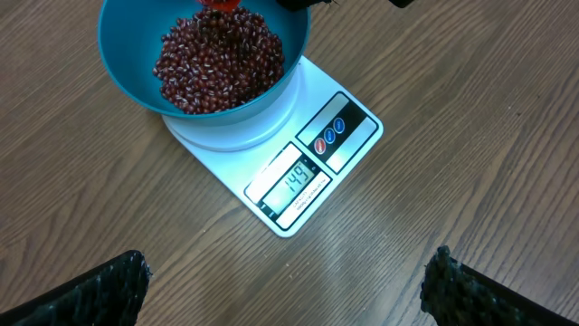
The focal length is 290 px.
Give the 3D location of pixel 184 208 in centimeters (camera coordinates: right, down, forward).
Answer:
(-10.7, 4.5, 29.4)

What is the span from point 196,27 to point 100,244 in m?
0.231

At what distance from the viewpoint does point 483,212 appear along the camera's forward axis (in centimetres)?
28.6

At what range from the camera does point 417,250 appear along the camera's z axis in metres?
0.279

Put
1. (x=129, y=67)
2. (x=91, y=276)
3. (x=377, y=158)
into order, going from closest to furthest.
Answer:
(x=91, y=276), (x=129, y=67), (x=377, y=158)

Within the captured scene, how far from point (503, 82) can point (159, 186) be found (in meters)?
0.385

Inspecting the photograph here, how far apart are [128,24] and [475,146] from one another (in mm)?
350

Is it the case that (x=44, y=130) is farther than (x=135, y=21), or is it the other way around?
(x=44, y=130)

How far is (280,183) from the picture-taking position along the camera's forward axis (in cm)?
27.8

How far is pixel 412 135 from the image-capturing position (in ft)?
1.006

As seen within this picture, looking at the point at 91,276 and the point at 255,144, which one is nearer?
the point at 91,276

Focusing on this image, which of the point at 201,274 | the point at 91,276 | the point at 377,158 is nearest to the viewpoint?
the point at 91,276

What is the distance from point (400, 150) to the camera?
0.303 metres

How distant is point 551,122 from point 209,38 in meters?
0.361

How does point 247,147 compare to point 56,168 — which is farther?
point 56,168

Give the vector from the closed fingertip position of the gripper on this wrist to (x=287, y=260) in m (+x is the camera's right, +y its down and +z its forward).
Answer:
(-0.003, 0.058, 0.184)

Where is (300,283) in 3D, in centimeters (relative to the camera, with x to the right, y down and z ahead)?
(0.9, 11.2, 27.4)

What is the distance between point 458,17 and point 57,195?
1.588 ft

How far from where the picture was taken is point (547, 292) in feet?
0.876

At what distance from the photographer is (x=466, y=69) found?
32.4 cm

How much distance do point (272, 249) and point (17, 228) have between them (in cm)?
25.9

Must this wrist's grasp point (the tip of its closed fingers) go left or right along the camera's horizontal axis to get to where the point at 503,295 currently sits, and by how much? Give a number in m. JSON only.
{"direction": "right", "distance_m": 0.049}

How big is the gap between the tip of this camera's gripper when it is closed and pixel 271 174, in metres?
0.186

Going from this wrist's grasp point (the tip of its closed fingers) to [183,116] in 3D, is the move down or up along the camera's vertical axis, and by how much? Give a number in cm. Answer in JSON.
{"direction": "up", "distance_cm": 6.7}

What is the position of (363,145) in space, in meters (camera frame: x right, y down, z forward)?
(0.071, -0.018, 0.289)

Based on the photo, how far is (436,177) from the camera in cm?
29.5

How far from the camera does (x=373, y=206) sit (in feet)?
0.951
